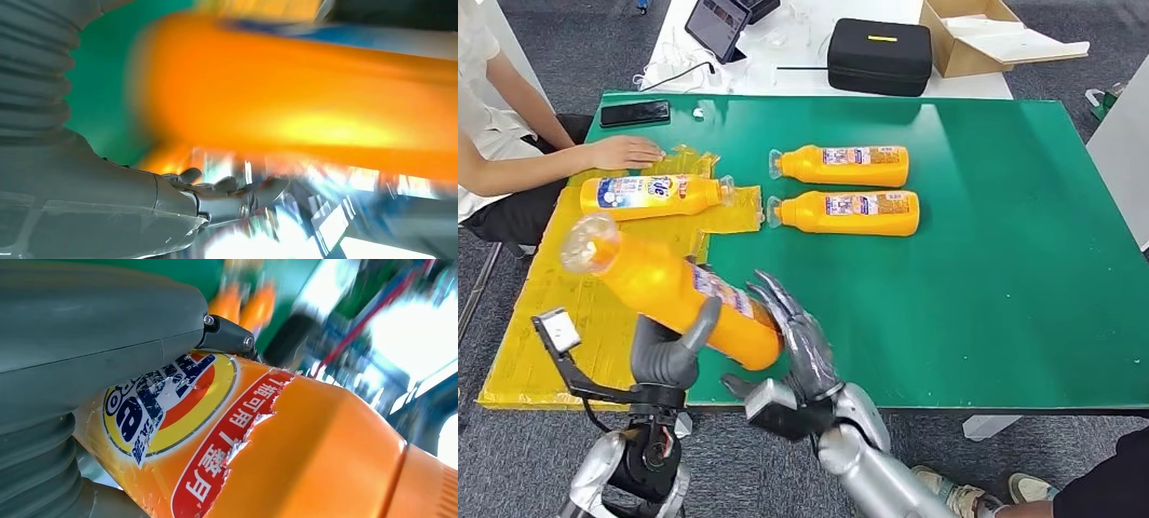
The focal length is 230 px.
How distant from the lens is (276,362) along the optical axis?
817mm
